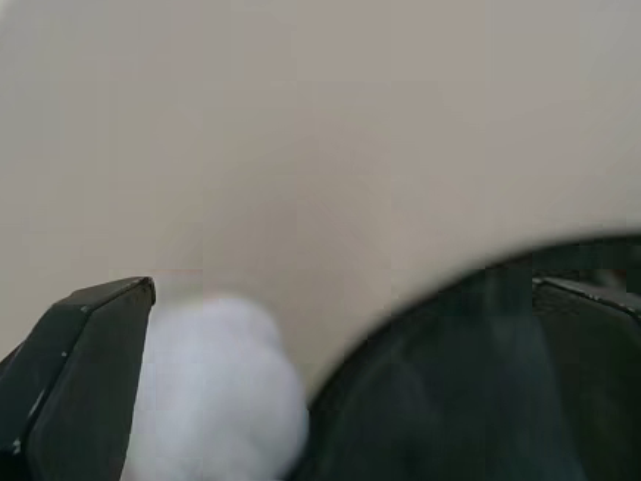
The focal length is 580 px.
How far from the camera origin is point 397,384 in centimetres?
15.5

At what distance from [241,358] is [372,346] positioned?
3.6cm

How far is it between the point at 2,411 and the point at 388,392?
0.11 meters

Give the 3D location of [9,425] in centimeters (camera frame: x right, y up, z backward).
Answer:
(-3.2, -1.9, -5.9)

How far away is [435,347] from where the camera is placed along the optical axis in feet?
0.51

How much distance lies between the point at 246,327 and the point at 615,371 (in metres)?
0.11

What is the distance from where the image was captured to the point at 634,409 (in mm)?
75

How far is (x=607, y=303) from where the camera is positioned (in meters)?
0.08

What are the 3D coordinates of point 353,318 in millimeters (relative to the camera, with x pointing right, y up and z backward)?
(10, -23, -170)

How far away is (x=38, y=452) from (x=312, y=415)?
4.19 inches

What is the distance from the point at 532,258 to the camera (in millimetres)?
158

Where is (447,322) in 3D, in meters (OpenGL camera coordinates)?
(0.034, -0.022, -0.158)

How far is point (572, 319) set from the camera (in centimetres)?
9.3

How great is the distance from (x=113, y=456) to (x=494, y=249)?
0.12 m

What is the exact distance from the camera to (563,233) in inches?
6.43

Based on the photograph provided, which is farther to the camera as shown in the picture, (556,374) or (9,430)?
(556,374)

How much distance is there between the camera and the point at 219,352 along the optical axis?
15.9cm

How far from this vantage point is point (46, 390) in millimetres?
63
